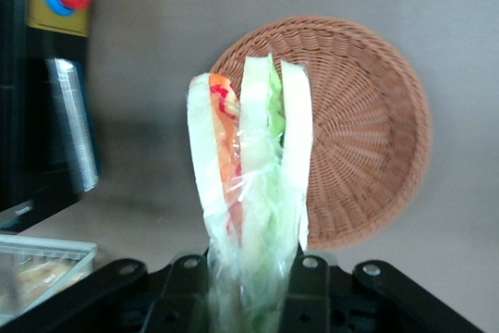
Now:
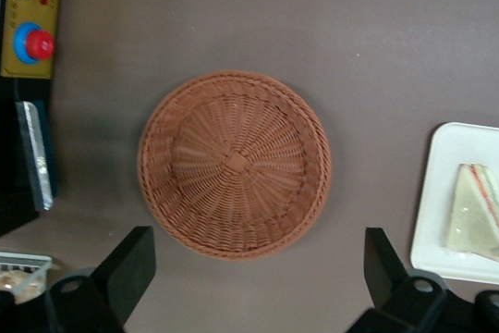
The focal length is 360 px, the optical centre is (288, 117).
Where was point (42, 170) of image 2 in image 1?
[83, 143]
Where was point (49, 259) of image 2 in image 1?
[95, 247]
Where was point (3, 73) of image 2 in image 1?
[32, 23]
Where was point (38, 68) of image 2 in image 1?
[72, 22]
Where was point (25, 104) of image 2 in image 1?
[58, 61]
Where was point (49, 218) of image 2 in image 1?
[89, 202]
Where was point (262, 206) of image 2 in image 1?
[339, 185]
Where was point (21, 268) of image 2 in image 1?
[62, 259]
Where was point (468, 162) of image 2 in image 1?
out of view
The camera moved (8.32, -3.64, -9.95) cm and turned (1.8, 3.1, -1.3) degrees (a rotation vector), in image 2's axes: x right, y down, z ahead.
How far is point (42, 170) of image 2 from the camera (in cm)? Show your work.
In image 1: (83, 143)
Lens distortion: small
Without the rotation = (83, 143) rotated by (-1.8, -3.1, 1.3) degrees = (55, 150)
Parallax in y = 150 − 170 = -20 px
Pixels from centre = 150 − 117 = 33 px
Depth = (focal length × move down − pixels from centre × move ahead) / parallax = (360 × (-3.64) − 33 × (-9.95)) / (-20) = (-1310.4 − (-328.35)) / (-20) = -982.05 / (-20) = 49.1 cm
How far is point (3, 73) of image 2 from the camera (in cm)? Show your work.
In image 1: (32, 23)
Lens distortion: small
Without the rotation = (32, 23) rotated by (-1.8, -3.1, 1.3) degrees = (6, 25)
Parallax in y = 25 − 73 = -48 px
Pixels from centre = 25 − 117 = -92 px
Depth = (focal length × move down − pixels from centre × move ahead) / parallax = (360 × (-3.64) − (-92) × (-9.95)) / (-48) = (-1310.4 − 915.4) / (-48) = -2225.8 / (-48) = 46.4 cm
